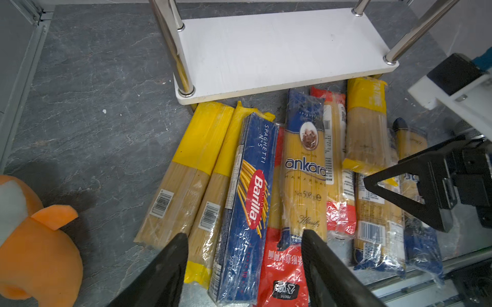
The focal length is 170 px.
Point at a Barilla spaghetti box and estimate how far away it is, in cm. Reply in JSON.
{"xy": [234, 282], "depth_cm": 22.7}
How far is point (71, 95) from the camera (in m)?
0.360
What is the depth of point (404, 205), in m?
0.185
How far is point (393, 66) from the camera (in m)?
0.397
